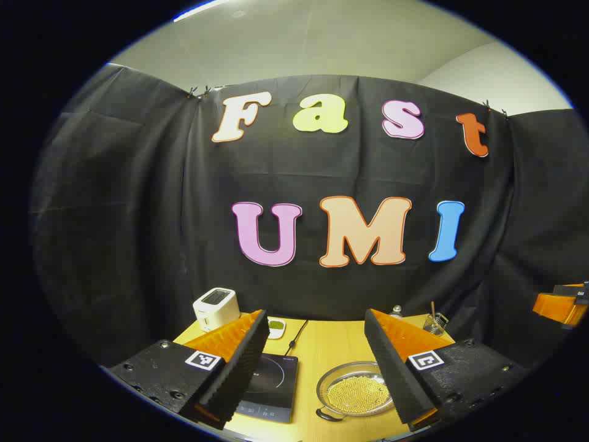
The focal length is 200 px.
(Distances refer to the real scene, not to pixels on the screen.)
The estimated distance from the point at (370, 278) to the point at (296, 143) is twenty-six inches.
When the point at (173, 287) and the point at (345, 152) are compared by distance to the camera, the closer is the point at (345, 152).
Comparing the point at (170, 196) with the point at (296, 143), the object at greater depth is the point at (170, 196).
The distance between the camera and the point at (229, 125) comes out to thirty inches.
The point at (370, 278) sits twenty-seven inches from the camera.
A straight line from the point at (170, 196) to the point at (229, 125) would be eighteen inches long.
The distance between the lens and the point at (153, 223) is thirty inches.
